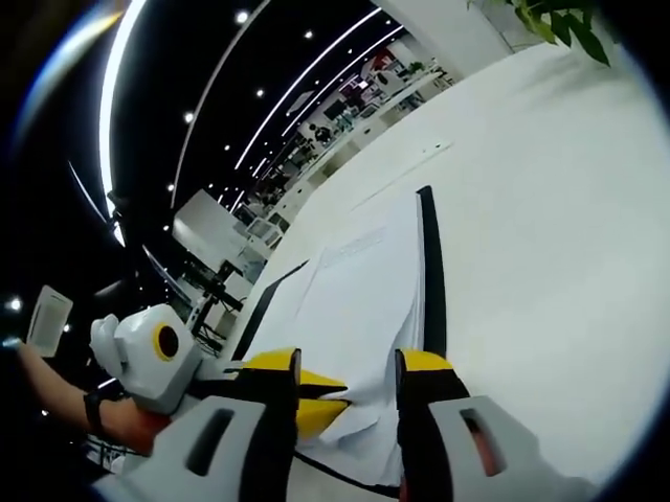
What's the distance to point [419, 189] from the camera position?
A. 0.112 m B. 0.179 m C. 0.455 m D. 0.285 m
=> D
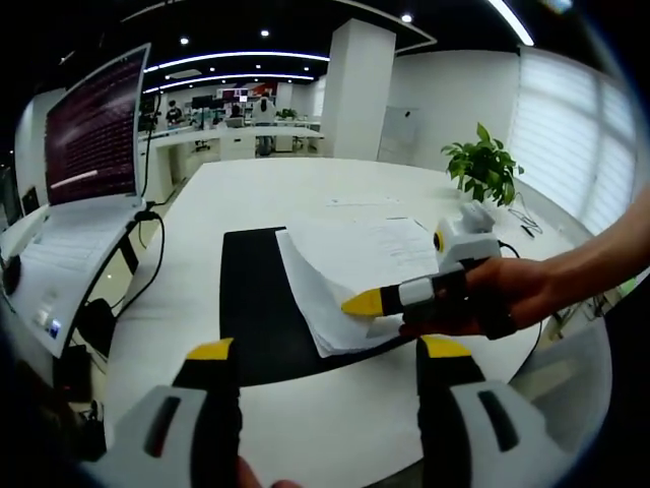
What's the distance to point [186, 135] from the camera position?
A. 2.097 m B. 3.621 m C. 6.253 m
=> A
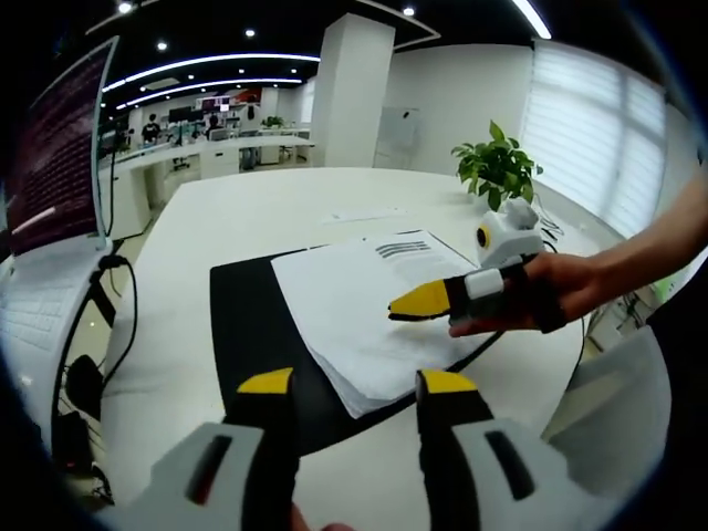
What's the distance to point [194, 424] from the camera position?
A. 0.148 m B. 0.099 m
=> A
